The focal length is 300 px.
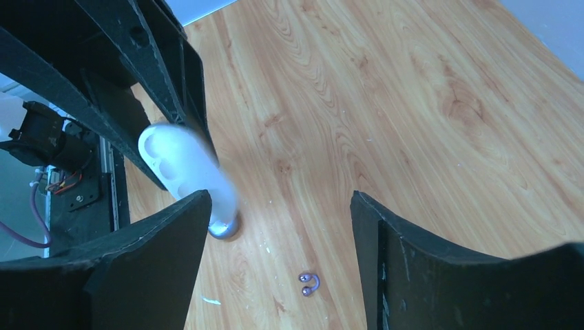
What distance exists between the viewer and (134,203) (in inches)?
19.82

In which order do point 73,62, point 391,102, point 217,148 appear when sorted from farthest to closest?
point 217,148 → point 391,102 → point 73,62

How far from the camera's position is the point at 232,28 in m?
0.609

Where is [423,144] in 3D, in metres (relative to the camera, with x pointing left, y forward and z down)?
(-0.194, 0.425, -0.028)

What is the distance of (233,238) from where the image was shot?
43.9 centimetres

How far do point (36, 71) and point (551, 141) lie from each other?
1.725 feet

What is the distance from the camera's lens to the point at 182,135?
156 mm

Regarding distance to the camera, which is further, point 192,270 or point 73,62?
point 73,62

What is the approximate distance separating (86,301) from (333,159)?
40.4cm

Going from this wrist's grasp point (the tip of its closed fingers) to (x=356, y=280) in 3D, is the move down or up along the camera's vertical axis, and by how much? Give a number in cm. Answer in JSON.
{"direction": "down", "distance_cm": 13.3}

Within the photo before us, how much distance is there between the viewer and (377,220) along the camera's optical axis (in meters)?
0.098

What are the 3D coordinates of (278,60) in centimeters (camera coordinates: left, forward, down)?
(1.9, 54.7, -19.2)

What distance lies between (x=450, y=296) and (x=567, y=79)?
0.526 metres

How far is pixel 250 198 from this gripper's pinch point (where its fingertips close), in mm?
315

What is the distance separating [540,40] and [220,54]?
0.537 metres

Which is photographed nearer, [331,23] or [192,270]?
[192,270]

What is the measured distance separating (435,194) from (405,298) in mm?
363

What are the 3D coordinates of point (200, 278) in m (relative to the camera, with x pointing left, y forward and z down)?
(0.128, 0.428, 0.168)

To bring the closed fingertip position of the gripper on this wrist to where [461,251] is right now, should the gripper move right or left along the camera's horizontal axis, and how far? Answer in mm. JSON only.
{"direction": "right", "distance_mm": 47}

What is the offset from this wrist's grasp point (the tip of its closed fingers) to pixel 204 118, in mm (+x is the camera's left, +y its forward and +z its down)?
(47, 38, -46)

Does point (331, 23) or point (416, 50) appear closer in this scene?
point (416, 50)

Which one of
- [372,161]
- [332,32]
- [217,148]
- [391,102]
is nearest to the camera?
[372,161]

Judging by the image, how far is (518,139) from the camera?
39.6 cm

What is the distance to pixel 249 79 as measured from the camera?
1.794 ft

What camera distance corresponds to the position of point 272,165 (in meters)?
0.469

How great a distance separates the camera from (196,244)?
128 mm

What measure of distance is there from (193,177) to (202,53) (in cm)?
52.0
